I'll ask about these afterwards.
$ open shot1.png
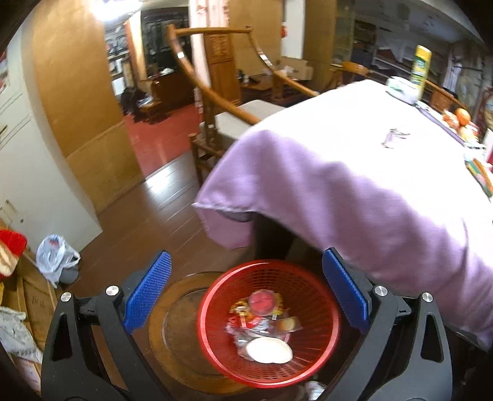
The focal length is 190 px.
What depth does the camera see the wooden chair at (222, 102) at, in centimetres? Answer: 59.6 cm
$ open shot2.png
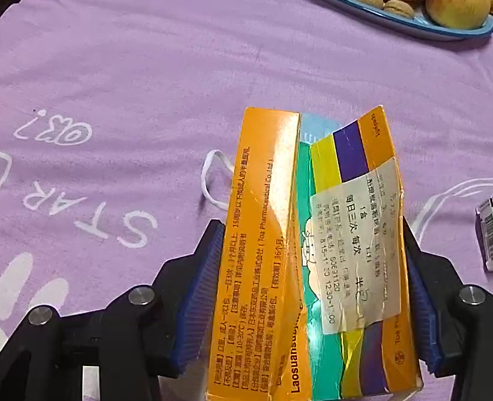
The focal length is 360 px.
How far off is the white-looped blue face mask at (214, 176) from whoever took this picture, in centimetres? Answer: 20.5 cm
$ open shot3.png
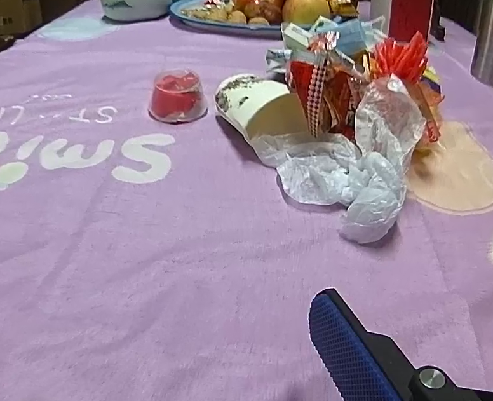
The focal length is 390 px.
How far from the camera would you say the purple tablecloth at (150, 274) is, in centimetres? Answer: 20.8 cm
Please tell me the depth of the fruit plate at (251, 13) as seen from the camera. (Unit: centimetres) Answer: 60.3 cm
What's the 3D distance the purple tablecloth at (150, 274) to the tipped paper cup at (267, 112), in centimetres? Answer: 15.7 cm
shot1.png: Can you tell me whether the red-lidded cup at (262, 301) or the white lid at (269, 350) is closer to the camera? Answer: The white lid
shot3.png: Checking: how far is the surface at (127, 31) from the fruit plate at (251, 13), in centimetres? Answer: 21.3 cm
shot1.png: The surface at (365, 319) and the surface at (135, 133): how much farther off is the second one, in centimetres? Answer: 215.9 cm
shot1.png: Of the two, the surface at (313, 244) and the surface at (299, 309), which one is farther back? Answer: The surface at (299, 309)
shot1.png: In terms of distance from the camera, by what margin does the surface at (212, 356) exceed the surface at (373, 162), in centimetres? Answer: 3.3 cm
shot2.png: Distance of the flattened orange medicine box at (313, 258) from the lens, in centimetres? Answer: 11.8 cm
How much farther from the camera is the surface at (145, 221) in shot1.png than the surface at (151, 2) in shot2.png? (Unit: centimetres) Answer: 75.8 cm
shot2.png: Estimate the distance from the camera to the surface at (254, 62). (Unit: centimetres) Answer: 26.7 cm
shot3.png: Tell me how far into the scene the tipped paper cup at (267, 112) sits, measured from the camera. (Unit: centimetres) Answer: 29.8 cm
